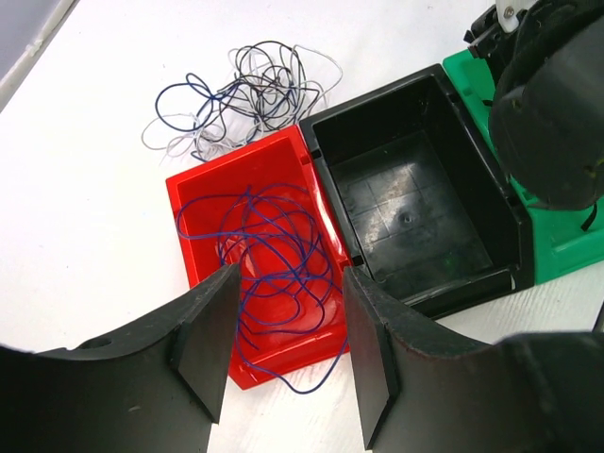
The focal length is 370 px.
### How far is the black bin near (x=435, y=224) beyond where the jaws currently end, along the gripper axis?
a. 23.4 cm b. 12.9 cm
b. 12.9 cm

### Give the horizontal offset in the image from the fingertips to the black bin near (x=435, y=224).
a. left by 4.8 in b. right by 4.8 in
b. right by 4.8 in

